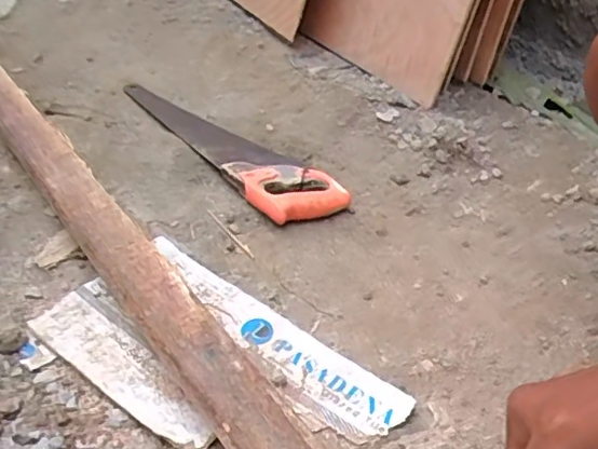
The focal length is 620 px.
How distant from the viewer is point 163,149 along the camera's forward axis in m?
0.954

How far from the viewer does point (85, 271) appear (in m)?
0.728

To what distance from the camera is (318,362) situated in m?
0.611

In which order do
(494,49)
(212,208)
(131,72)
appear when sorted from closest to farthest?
(212,208), (494,49), (131,72)

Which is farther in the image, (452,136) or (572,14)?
(572,14)

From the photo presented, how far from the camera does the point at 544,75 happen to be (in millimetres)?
1273

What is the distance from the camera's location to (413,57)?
3.513 feet

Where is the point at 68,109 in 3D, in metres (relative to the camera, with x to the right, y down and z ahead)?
(-0.396, -0.198, 1.073)

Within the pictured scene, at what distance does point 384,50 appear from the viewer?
110.1 centimetres

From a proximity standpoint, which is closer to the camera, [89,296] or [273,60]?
[89,296]

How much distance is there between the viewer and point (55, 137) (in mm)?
882

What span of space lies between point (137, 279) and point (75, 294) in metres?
0.101

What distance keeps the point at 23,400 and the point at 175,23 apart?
109.0 cm

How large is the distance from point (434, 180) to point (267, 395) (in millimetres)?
497

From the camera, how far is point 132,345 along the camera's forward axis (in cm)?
62.4

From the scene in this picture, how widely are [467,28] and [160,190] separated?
1.801ft

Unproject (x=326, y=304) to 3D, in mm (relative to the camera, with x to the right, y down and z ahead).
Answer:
(30, 89, 690)

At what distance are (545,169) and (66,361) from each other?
0.706m

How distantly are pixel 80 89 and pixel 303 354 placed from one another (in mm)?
773

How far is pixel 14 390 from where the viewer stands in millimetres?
583

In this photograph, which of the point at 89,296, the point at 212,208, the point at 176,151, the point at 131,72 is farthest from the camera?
the point at 131,72

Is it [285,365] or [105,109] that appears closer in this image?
[285,365]

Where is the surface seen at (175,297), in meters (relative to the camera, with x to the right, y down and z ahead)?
(-0.118, 0.070, 0.597)
